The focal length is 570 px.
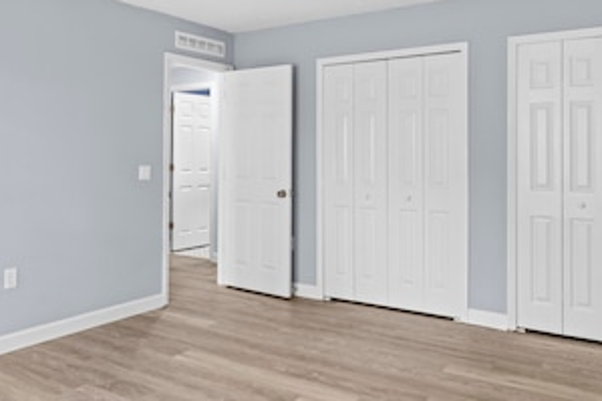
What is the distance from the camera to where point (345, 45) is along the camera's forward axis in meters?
4.99

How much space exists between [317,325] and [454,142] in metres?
1.78

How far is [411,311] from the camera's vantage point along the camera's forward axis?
4.81m

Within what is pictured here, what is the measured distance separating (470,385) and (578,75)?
226 centimetres

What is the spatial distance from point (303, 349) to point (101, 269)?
1.69 metres

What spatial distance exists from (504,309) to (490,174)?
3.32 ft

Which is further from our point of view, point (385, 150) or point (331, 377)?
point (385, 150)

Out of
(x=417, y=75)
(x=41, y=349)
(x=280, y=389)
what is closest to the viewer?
(x=280, y=389)

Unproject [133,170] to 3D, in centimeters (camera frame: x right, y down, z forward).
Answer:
(-137, -25, 456)

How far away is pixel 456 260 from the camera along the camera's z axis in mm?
4562

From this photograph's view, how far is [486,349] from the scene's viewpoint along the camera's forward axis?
12.9 feet

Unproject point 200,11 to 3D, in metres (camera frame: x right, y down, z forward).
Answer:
(-0.86, -1.61, 4.68)

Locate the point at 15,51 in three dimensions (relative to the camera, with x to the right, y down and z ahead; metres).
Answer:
(-1.93, -1.01, 3.67)

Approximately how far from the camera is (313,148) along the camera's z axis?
5.23 meters

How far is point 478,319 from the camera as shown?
4.48 metres

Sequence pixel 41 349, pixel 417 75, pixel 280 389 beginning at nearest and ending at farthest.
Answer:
pixel 280 389 < pixel 41 349 < pixel 417 75

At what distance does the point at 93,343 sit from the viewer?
3.92 metres

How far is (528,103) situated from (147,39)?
119 inches

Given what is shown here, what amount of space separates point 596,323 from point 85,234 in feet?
12.1

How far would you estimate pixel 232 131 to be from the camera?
5.52m

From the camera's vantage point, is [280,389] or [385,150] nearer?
[280,389]

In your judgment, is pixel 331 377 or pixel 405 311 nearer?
pixel 331 377

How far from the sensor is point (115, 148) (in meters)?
4.41
